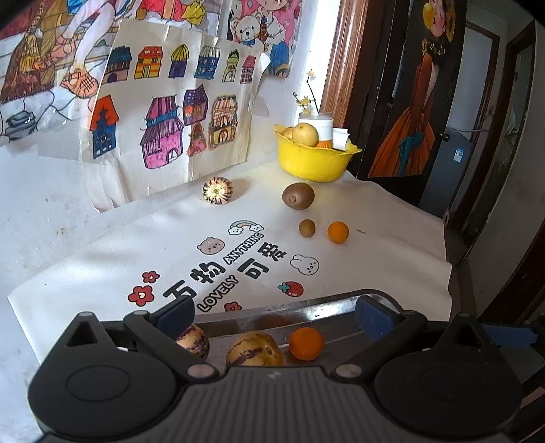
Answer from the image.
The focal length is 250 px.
Would `dist(the small kiwi at [298, 196]) < dist(the striped pepino melon at [254, 348])` evaluate to true, with dist measured from the camera?
no
Raising the minimum range of a depth filter until one of the striped pepino melon at [254, 348] or the small kiwi at [298, 196] is dropped, which goes first?
the striped pepino melon
